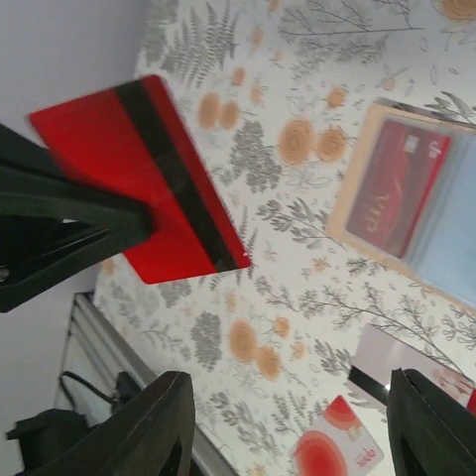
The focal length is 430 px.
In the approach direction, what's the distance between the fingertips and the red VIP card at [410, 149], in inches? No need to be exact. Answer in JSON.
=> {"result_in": 9}
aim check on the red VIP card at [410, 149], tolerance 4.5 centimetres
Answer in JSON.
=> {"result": false}
